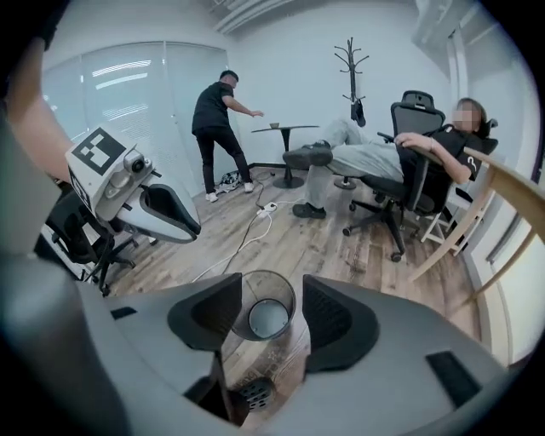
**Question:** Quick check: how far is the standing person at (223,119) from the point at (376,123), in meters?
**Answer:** 1.816 m.

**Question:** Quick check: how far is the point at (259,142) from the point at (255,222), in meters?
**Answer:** 1.885 m.

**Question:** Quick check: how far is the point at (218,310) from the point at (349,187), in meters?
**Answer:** 1.785 m.

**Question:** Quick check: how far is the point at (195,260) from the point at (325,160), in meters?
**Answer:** 1.097 m.

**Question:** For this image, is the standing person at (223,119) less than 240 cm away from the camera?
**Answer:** Yep.

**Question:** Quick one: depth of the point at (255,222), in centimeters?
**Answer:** 113.1 cm.

